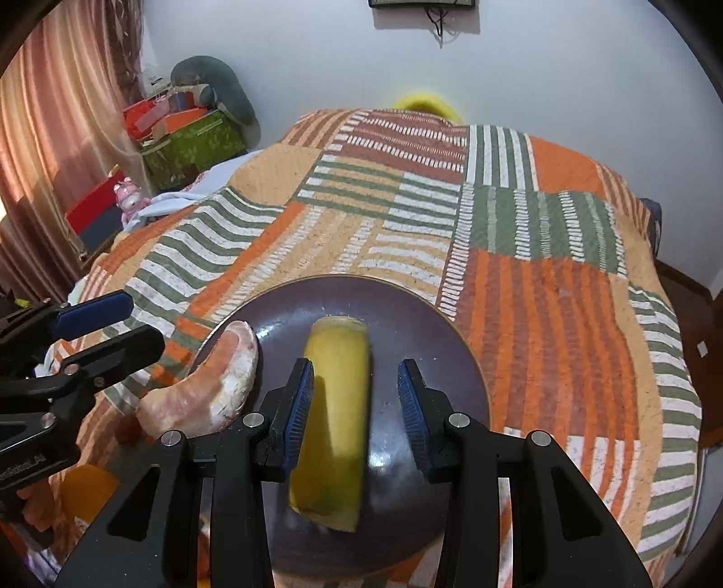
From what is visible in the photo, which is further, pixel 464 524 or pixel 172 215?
pixel 172 215

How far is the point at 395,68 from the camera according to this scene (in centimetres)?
84.2

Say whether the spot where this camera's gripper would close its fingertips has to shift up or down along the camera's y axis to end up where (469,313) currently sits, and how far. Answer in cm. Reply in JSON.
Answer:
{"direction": "up", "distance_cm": 2.5}

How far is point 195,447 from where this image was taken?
65 millimetres

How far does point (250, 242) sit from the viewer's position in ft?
0.915

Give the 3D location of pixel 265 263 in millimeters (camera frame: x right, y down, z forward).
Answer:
(-84, -35, 255)

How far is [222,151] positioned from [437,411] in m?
1.585

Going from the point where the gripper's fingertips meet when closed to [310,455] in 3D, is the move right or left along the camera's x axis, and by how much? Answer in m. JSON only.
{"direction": "left", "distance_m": 0.021}

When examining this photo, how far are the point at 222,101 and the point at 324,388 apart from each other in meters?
1.549

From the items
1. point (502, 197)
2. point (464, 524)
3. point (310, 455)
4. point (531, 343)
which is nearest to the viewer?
point (464, 524)

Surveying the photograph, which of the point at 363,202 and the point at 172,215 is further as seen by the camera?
the point at 172,215

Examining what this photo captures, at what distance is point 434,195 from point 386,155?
97mm

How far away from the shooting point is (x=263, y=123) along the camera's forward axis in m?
1.239

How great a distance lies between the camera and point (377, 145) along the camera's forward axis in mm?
364

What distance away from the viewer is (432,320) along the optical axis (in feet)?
0.554

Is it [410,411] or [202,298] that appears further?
[202,298]

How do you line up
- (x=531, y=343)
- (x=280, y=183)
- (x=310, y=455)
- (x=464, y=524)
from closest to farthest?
1. (x=464, y=524)
2. (x=310, y=455)
3. (x=531, y=343)
4. (x=280, y=183)

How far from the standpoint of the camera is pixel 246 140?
4.428 feet

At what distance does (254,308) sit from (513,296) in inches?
8.31

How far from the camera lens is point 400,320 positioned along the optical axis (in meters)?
0.177

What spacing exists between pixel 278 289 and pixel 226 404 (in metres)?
0.090

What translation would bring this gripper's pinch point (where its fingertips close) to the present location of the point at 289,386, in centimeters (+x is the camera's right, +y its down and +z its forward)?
(-2.4, -0.5, -3.4)

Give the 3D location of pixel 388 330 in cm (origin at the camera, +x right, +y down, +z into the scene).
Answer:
(2.2, 2.0, 17.8)

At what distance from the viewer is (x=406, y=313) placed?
177 mm

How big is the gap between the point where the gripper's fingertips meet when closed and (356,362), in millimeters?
18

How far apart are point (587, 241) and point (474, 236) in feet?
0.444

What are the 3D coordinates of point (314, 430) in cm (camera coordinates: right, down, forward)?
(-1.8, 6.1, 12.0)
